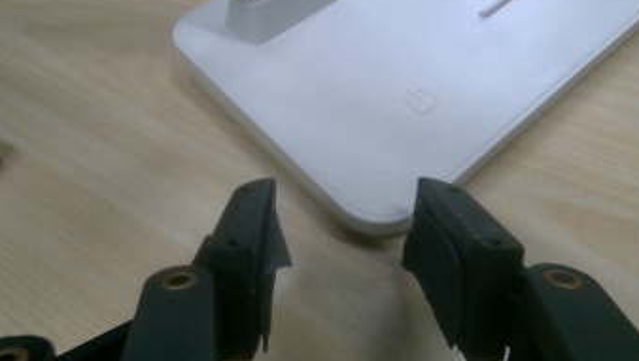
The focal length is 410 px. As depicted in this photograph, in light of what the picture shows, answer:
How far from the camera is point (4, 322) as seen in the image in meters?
0.116

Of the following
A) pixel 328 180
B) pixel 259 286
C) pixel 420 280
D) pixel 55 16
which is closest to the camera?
pixel 259 286

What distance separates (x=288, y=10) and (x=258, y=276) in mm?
115

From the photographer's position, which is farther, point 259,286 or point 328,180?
point 328,180

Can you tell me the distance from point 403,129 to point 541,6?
8.1 centimetres

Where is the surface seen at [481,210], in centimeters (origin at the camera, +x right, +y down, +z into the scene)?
(3.1, 0.6, 8.0)

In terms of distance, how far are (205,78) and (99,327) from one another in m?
0.087

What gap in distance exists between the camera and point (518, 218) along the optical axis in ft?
0.405

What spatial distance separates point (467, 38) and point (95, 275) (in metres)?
0.147

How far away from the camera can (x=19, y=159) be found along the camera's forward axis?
0.495ft

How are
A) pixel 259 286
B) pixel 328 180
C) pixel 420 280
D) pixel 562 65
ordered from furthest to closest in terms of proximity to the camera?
pixel 562 65 > pixel 328 180 > pixel 420 280 > pixel 259 286

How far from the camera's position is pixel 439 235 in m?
0.081

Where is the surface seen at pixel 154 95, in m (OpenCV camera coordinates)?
(-0.067, -0.035, 0.165)

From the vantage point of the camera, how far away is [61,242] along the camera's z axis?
0.130m

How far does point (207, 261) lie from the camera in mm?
68

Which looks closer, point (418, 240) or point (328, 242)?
point (418, 240)

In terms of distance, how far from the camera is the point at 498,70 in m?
0.140

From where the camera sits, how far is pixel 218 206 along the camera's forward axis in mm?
133

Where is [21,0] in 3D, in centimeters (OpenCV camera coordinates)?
(-15.9, -9.6, 21.3)

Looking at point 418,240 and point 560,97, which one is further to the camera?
point 560,97

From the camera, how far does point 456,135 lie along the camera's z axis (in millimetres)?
126

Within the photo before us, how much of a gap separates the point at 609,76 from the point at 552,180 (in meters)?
0.055

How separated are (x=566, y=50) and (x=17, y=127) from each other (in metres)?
0.208
